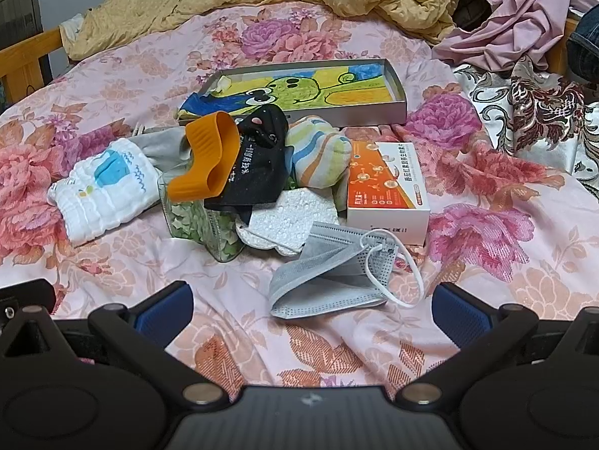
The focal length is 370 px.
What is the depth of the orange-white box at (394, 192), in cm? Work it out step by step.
True size ≈ 7.5 cm
Edge pixels: (348, 191), (427, 194)
Size in the image = √((427 - 348)² + (194 - 191)²) = 79 px
Distance = focal length × true size / size in the image = 370 × 7.5 / 79 = 35.1 cm
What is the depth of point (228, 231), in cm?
33.8
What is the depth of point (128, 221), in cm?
35.4
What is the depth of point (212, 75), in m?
0.705
